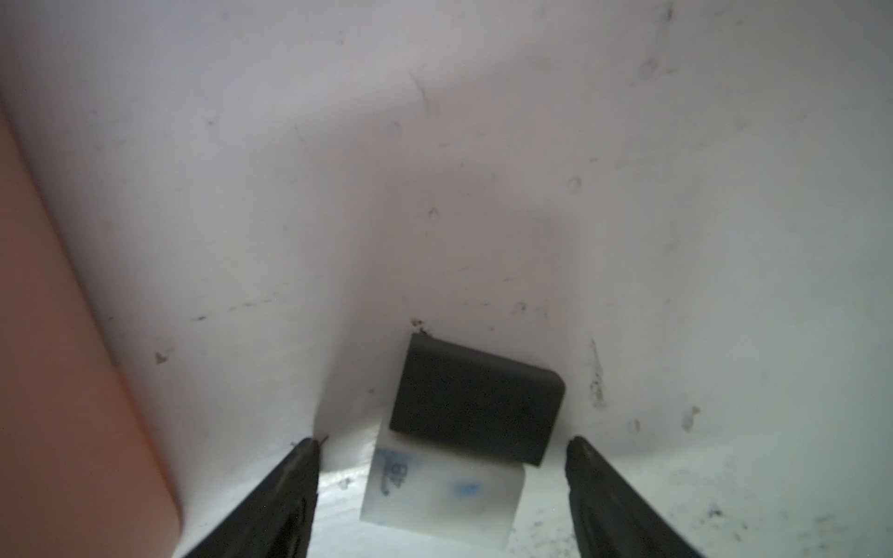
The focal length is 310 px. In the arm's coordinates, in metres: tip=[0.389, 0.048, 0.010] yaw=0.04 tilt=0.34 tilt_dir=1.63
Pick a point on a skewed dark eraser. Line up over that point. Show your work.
Skewed dark eraser: pixel (479, 401)
Going straight down, the gripper lands at: (445, 455)
Gap right in the image ≈ 0.010 m
Gap up in the image ≈ 0.018 m
Image right, in the arm's axes = (cos(yaw), sin(yaw)) = (cos(0.04), sin(0.04)) = (0.999, 0.040)
Image up, in the arm's axes = (-sin(yaw), cos(yaw)) = (-0.040, 0.999)
Move = gap right × image right + gap up × image up = 0.010 × (0.999, 0.040) + 0.018 × (-0.040, 0.999) = (0.009, 0.018) m
New position = tip + move = (0.389, 0.048) + (0.009, 0.018) = (0.398, 0.066) m
Length of the move = √(0.009² + 0.018²) = 0.02012 m
Already lined up (within 0.02 m)? 0.02012 ≥ 0.02, so no
